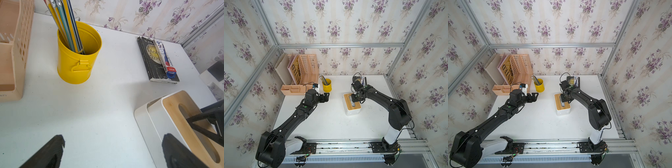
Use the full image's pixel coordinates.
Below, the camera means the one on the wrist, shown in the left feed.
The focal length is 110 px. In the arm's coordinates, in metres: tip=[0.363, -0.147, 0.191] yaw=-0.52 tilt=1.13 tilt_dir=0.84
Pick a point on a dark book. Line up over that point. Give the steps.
Dark book: pixel (155, 64)
Where the gripper would land: (80, 151)
Error right in the picture ≈ 0.256 m
Error up in the picture ≈ 0.290 m
Picture right, in the arm's axes = (cos(yaw), sin(yaw)) = (cos(-0.52), sin(-0.52)) = (0.868, -0.497)
Picture up, in the arm's axes = (-sin(yaw), cos(yaw)) = (0.497, 0.868)
Move = error right × picture right + error up × picture up = 0.256 × (0.868, -0.497) + 0.290 × (0.497, 0.868) = (0.366, 0.124) m
Goal = tip + move = (0.363, -0.147) + (0.366, 0.124) = (0.729, -0.023) m
Distance to move = √(0.366² + 0.124²) = 0.386 m
Lined up before moving (within 0.02 m)? 0.386 ≥ 0.02, so no
